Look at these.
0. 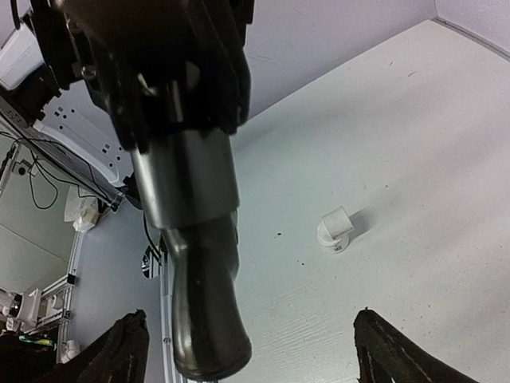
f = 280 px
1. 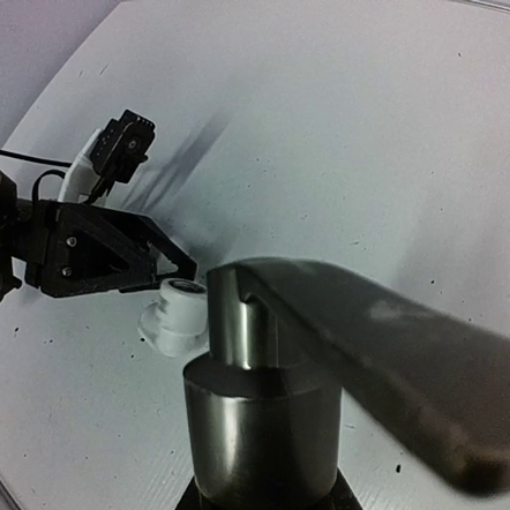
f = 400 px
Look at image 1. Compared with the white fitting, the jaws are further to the right in the image.
